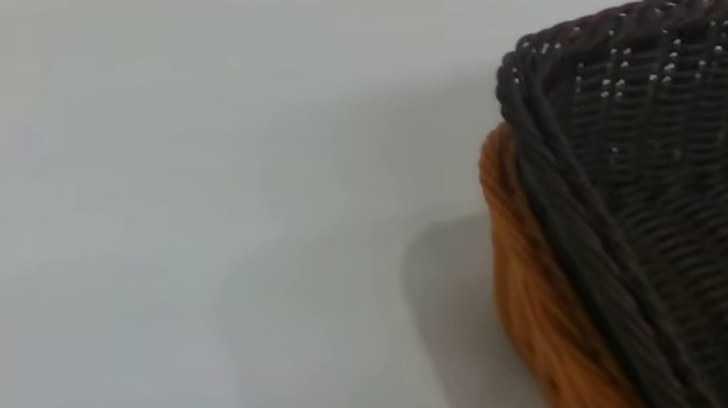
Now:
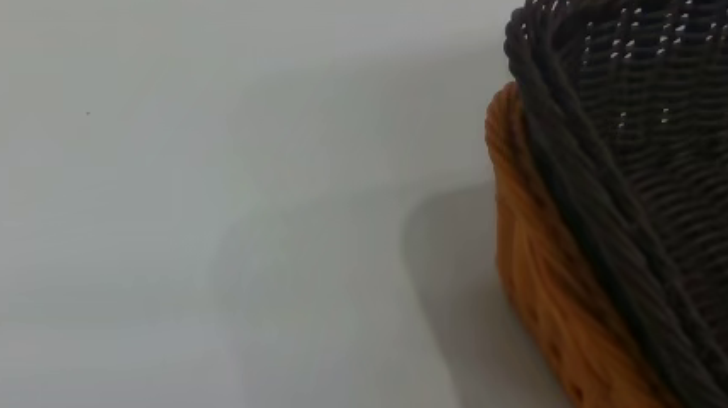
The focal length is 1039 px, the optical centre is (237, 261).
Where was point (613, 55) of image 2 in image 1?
[603, 94]
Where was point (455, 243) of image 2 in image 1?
[451, 275]
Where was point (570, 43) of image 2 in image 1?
[562, 84]
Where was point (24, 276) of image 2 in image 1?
[30, 313]
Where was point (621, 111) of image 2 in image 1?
[612, 147]
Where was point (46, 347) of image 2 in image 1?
[53, 384]
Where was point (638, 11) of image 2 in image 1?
[628, 51]
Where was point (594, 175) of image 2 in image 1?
[585, 220]
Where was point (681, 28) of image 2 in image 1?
[670, 66]
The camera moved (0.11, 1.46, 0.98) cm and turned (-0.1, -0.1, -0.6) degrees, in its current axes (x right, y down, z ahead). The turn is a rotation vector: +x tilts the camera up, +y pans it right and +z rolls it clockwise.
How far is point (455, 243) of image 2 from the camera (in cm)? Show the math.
Same point in image 1: (451, 275)
Lens distortion: small
Without the rotation = (451, 275) rotated by (0.1, 0.1, 0.6) degrees = (453, 275)
Disparity in y = 275 - 243 = 32 px
Pixels from centre = 275 - 261 = 14 px
Depth = (focal length * move down - pixels from centre * move ahead) / disparity = (1039 * 1.46 - 14 * 0.98) / 32 = (1516.94 - 13.72) / 32 = 1503.22 / 32 = 47.0 cm
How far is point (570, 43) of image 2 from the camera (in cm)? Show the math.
Same point in image 1: (562, 84)
Lens distortion: small
Without the rotation = (562, 84) rotated by (0.1, 0.1, 0.6) degrees = (566, 85)
Disparity in y = 85 - 43 = 42 px
Pixels from centre = 85 - 261 = -176 px
Depth = (focal length * move down - pixels from centre * move ahead) / disparity = (1039 * 1.46 - (-176) * 0.98) / 42 = (1516.94 - (-172.48)) / 42 = 1689.42 / 42 = 40.2 cm
